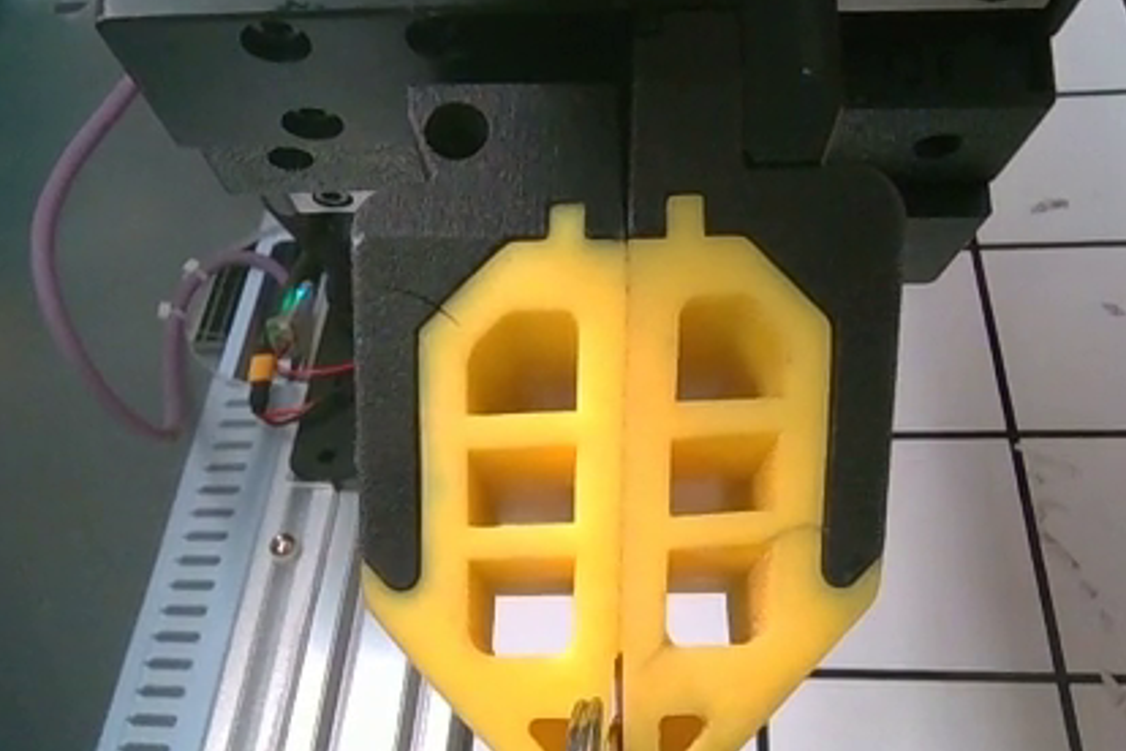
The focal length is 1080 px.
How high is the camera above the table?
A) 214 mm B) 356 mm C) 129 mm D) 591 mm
B
